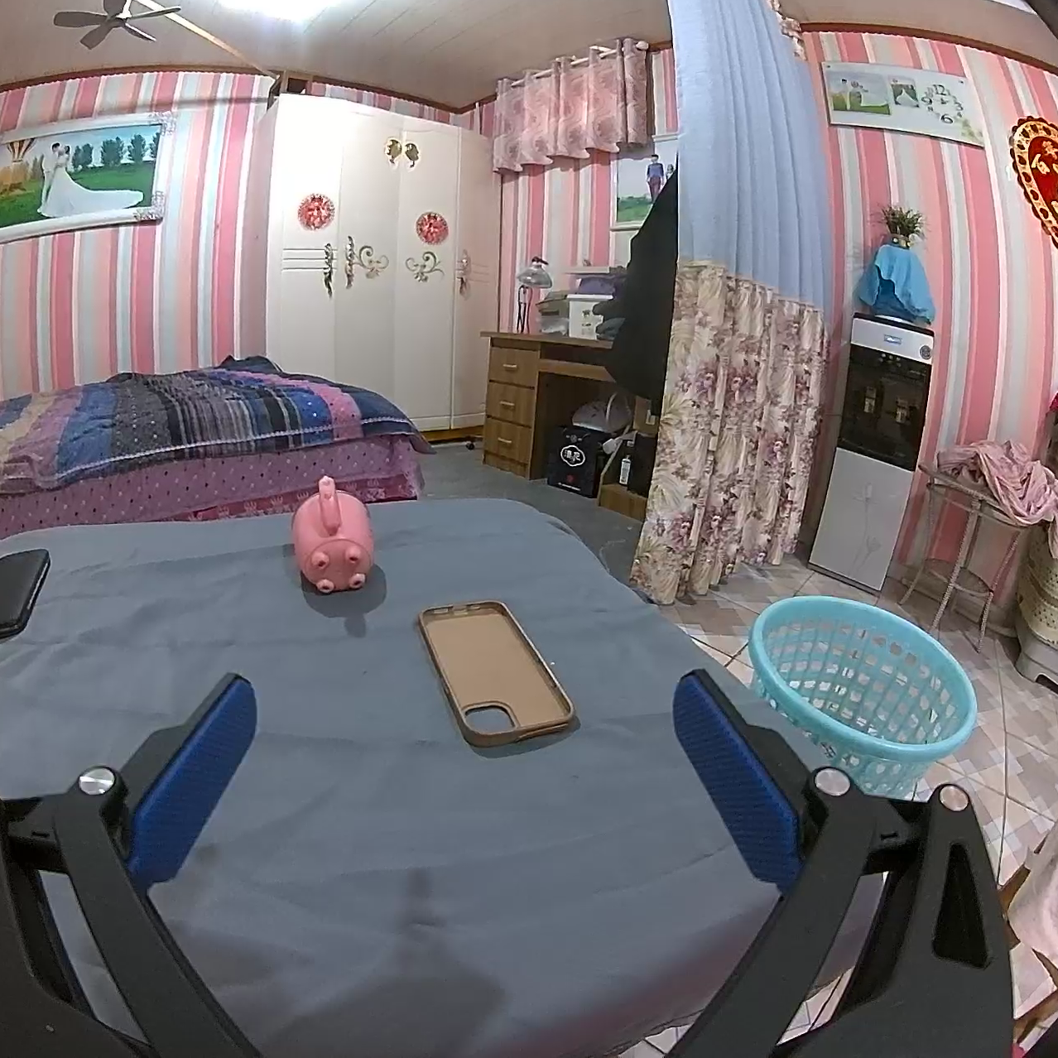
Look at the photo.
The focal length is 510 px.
Operator: how long is the thing, the pink pig toy
Answer in metres. Number only.
Robot: 0.102
Operator: Teleop here, how wide is the pink pig toy so I can set the jaws? Answer in metres. Number only.
Robot: 0.071
Operator: Please tell me the depth of the light blue basket as seen from the camera. Answer in metres. Number only.
Robot: 0.432
Operator: Depth reading at the pink pig toy? Answer in metres. Number only.
Robot: 0.434
Operator: What's the z-distance of the tan phone case from the camera? Answer in metres. Number only.
Robot: 0.368
